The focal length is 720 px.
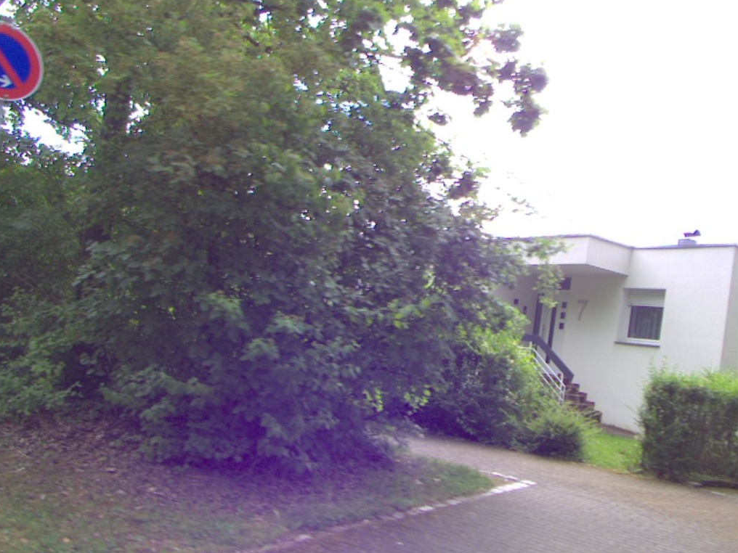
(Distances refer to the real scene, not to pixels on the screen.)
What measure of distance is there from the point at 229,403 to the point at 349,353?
1.10m

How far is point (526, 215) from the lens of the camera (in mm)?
8095

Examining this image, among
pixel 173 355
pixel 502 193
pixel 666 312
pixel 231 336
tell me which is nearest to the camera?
pixel 231 336

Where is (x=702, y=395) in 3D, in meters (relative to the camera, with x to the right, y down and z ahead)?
(4.49, 1.53, 9.27)

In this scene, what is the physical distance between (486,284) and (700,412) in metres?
3.57

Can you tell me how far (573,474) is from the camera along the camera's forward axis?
859 cm

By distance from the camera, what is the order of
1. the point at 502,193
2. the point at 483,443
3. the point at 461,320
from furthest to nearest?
the point at 483,443 → the point at 502,193 → the point at 461,320

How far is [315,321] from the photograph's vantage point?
19.0 ft

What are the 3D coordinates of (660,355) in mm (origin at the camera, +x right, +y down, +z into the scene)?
(6374, 1654, 15200)

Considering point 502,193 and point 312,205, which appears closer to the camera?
point 312,205

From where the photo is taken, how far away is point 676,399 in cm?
947

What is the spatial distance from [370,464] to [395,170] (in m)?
2.89

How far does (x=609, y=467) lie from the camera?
9.62m

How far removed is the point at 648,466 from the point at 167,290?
6698 millimetres

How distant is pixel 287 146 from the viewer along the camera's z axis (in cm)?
578

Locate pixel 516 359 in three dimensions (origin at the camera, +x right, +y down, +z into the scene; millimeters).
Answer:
(2351, 1275, 11229)

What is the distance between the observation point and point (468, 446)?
33.2 feet

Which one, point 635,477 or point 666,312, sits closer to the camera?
point 635,477

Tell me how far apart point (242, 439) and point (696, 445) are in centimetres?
646

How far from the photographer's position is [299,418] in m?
5.69

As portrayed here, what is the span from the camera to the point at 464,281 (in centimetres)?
861

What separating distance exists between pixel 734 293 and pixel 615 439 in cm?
396
